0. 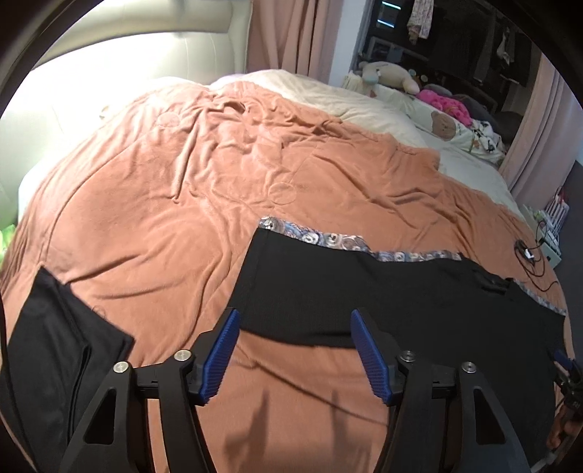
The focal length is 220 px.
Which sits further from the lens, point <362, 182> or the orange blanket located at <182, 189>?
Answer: point <362, 182>
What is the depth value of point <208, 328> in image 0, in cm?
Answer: 23.7
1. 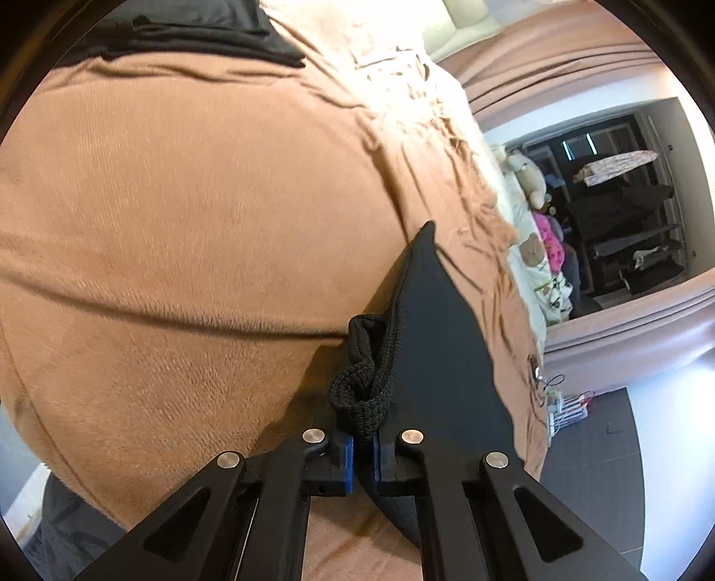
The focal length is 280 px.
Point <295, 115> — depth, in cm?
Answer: 18.4
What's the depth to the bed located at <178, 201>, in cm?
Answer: 10.3
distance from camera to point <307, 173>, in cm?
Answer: 18.4
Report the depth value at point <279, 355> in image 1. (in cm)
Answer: 13.6
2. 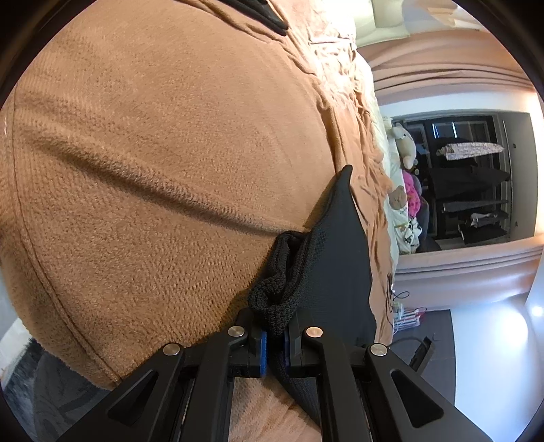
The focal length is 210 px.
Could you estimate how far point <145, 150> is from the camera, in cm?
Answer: 6.3
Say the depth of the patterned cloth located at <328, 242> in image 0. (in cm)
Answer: 35.0
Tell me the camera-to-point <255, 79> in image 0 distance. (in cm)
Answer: 70.5
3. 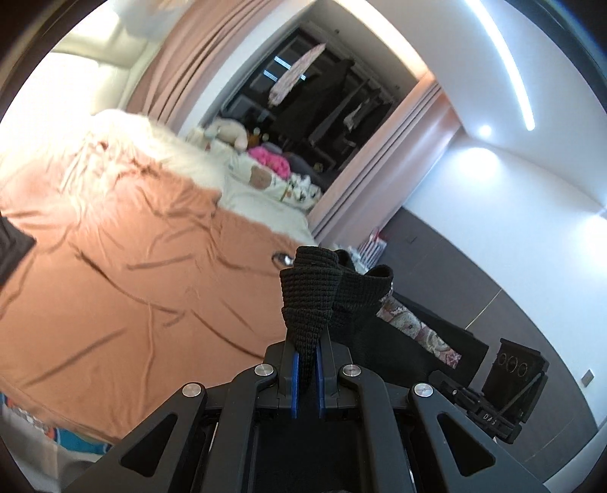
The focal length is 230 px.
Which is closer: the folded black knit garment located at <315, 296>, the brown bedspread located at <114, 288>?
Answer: folded black knit garment
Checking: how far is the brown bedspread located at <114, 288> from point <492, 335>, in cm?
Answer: 189.9
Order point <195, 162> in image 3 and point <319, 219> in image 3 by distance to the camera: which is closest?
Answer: point <195, 162> in image 3
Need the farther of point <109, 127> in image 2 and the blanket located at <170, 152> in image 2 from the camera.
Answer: blanket located at <170, 152> in image 2
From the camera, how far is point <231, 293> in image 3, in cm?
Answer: 69.5
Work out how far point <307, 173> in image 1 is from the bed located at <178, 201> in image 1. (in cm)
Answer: 10.6
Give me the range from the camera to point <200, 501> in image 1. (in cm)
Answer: 4.8
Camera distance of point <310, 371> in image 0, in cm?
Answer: 22.1
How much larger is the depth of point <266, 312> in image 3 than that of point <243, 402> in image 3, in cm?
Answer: 67.8
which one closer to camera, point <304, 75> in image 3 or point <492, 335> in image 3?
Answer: point <492, 335> in image 3
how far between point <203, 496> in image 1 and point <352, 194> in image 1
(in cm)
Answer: 23.4
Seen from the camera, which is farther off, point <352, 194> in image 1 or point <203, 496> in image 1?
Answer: point <352, 194> in image 1
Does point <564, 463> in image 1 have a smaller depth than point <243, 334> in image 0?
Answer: nope
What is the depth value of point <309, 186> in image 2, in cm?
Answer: 20.2
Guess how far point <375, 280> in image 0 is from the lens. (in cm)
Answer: 31.4
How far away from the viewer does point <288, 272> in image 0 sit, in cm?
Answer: 30.0
